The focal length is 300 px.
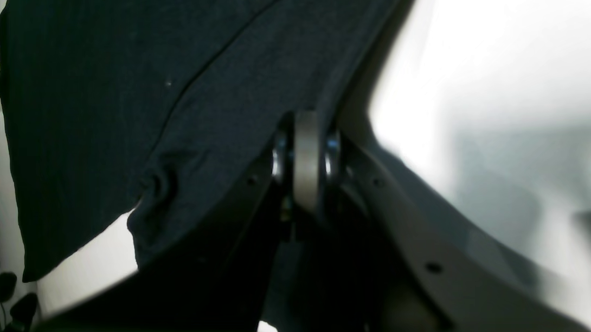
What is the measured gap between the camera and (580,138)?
0.079m

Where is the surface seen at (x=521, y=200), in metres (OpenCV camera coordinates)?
(0.072, 0.011, 0.089)

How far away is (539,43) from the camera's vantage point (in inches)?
3.24

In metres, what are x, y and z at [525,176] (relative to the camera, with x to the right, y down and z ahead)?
(0.072, 0.003, 0.088)

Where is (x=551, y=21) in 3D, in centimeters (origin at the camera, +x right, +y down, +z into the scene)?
(7.4, -4.2, 8.0)

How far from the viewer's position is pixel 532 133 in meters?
0.086

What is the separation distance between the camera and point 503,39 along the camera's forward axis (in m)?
0.088

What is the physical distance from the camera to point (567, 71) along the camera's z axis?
79 millimetres

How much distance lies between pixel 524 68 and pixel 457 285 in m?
0.073

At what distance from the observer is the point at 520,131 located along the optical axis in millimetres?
87

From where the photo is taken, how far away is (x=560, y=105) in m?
0.081

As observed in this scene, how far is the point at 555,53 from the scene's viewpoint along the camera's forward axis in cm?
8.0

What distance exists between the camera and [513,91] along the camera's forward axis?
8.7cm

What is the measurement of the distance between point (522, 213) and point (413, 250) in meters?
0.057
